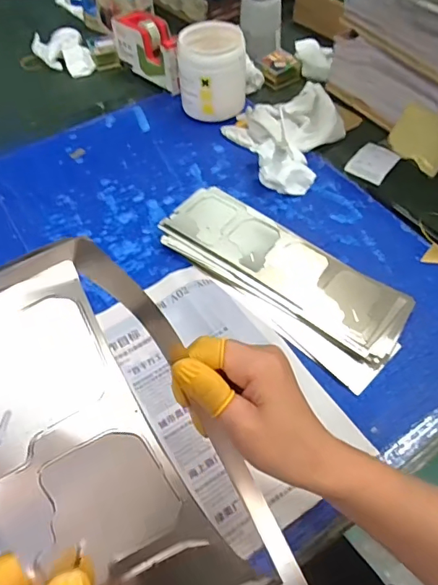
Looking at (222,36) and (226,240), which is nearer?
(226,240)

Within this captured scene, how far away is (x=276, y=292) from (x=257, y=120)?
0.910ft

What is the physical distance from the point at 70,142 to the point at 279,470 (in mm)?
570

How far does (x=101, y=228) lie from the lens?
1.873ft

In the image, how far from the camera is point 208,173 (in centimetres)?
62.3

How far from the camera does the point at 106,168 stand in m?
0.636

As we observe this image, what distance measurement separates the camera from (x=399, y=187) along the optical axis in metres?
0.594

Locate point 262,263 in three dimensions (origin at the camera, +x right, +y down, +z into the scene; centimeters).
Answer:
(4.8, -3.2, 50.9)

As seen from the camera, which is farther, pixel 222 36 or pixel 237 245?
pixel 222 36

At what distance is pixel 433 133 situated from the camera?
2.467ft

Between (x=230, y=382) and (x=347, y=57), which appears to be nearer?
(x=230, y=382)

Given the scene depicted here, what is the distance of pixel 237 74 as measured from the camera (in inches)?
25.51

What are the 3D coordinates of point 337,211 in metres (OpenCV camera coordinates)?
(0.146, -0.100, 0.573)

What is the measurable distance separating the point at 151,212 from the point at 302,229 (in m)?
0.189

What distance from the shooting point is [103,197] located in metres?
0.603

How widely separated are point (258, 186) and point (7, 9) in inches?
27.09

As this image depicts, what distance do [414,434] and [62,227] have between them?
0.451 m

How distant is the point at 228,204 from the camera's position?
563 millimetres

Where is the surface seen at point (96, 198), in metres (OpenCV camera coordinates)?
(-0.159, -0.122, 0.603)

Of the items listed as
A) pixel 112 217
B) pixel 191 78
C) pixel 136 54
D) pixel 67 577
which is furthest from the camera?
pixel 136 54

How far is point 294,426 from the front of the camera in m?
0.286

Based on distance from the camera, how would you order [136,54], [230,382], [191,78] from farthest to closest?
[136,54] > [191,78] > [230,382]
